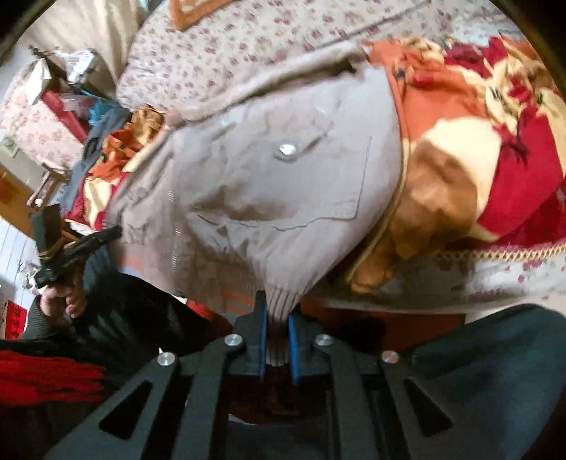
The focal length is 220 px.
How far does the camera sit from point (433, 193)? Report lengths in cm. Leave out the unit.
11.3
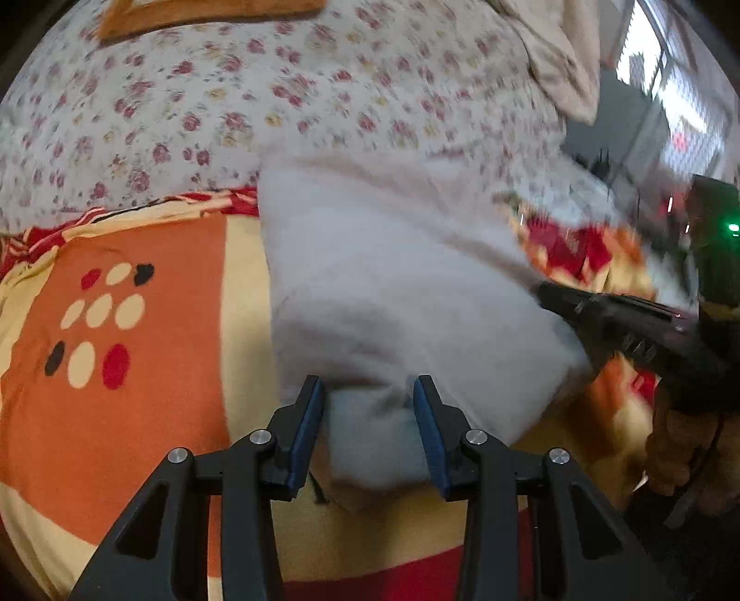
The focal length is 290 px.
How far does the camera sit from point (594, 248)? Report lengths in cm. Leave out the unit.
33.3
